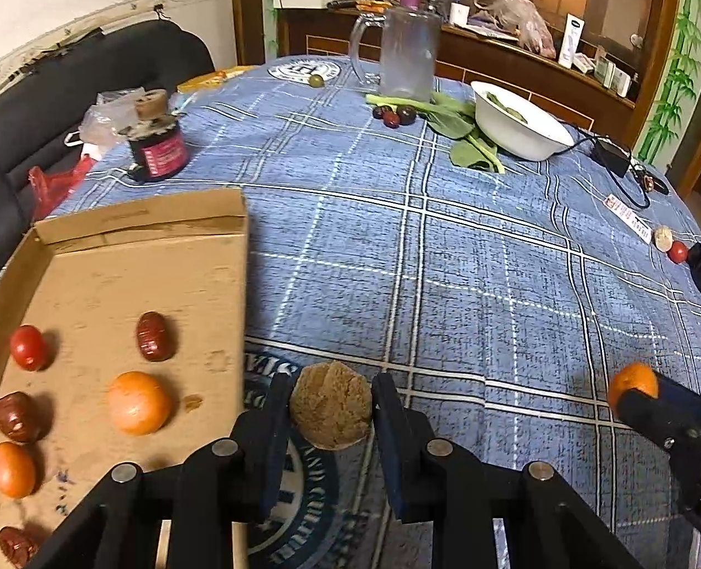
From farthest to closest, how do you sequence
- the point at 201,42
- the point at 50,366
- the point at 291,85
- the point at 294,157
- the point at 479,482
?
the point at 201,42 > the point at 291,85 > the point at 294,157 > the point at 50,366 > the point at 479,482

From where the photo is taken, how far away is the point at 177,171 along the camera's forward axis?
306 millimetres

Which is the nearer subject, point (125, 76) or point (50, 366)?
point (50, 366)

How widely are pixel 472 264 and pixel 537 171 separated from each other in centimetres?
21.1

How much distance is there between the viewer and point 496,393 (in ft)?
0.607

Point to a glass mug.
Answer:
(406, 57)

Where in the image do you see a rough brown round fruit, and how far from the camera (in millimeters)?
(330, 412), 102 millimeters

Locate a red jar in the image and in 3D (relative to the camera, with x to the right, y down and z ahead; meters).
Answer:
(157, 151), at (-0.185, -0.132, 0.276)

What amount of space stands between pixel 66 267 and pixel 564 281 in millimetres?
422

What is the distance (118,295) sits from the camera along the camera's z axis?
201 mm

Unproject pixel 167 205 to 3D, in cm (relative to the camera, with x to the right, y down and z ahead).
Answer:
(-13.5, -5.9, 22.2)

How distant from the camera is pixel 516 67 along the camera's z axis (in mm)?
706

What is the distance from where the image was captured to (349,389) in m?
0.107

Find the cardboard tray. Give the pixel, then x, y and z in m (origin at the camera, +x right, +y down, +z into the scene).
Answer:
[138,276], at (-0.154, -0.007, 0.214)

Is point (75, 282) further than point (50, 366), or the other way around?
point (75, 282)

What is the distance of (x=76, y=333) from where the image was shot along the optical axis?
0.177 m

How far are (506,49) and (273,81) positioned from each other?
65.7 centimetres

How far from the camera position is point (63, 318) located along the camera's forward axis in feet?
0.600

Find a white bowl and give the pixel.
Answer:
(520, 121)

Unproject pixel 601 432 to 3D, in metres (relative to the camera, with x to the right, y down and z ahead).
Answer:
(0.171, 0.097, 0.167)

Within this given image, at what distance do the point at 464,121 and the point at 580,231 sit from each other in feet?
0.632

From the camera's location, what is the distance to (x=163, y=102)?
25.0 centimetres
